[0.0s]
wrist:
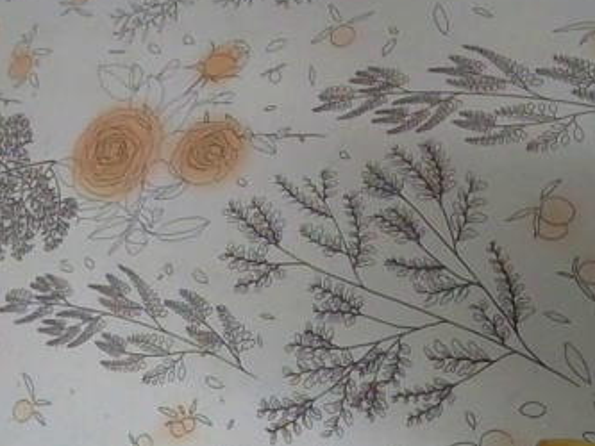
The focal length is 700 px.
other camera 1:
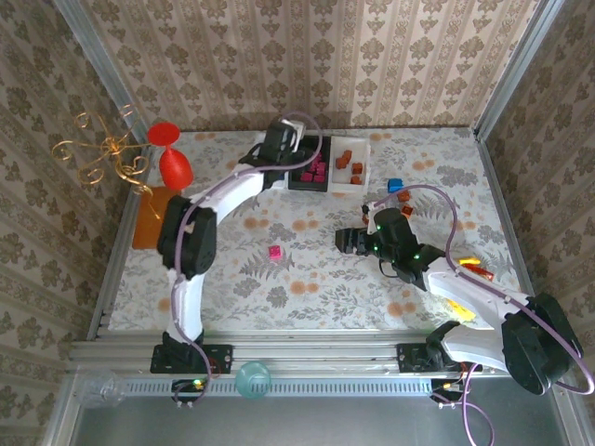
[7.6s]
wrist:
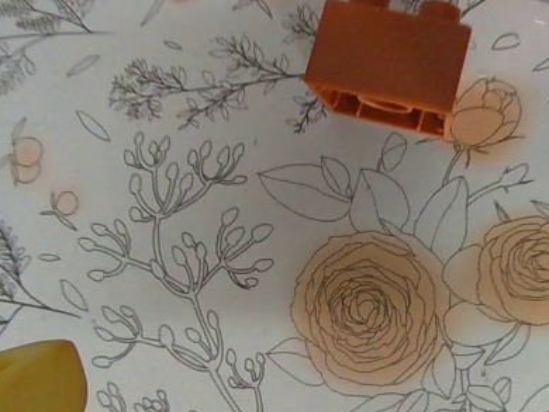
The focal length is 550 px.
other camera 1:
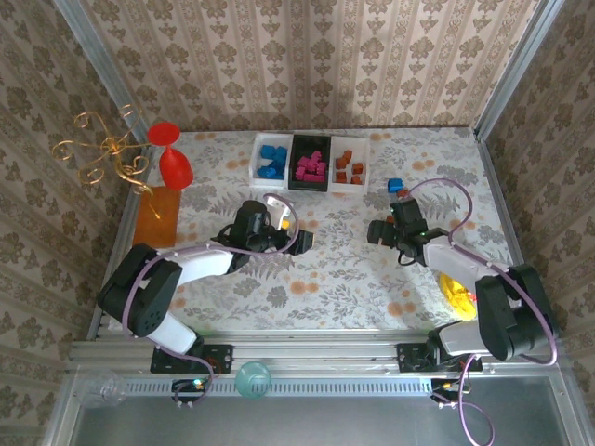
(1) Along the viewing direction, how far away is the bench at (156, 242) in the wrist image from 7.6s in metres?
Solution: I'd estimate 0.155 m.
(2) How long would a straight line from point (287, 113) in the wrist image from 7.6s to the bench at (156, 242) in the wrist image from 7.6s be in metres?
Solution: They're about 0.050 m apart.
